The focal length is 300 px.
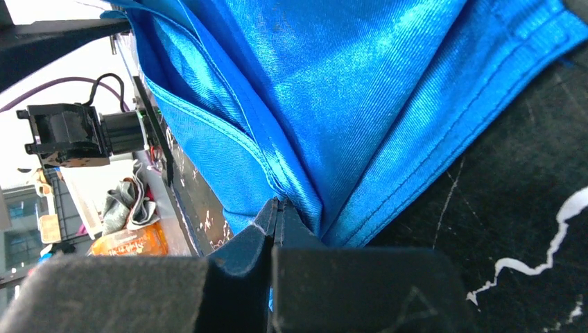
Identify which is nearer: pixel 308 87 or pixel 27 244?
pixel 308 87

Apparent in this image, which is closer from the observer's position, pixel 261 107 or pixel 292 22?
pixel 292 22

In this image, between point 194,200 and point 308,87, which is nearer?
point 308,87

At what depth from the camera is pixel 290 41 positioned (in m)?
0.12

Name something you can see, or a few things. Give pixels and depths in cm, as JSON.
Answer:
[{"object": "napkin", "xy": [360, 90], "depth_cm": 9.5}, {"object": "table", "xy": [506, 187], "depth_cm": 6.9}]

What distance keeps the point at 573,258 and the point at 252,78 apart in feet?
0.44

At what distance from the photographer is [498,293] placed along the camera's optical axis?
77mm

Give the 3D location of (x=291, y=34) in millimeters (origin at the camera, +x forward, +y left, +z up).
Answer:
(116, 1, 52)

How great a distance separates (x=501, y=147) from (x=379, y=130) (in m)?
0.03

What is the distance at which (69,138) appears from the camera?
0.39 metres

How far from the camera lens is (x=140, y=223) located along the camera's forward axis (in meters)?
0.69

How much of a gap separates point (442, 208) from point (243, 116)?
110 millimetres

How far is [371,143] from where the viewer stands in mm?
99

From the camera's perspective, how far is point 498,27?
0.209 feet

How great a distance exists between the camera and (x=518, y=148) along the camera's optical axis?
0.07 meters

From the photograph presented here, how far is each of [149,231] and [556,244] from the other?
0.79 meters

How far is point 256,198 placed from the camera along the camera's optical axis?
17.5cm

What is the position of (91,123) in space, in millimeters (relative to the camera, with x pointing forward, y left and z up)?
(415, 283, 64)
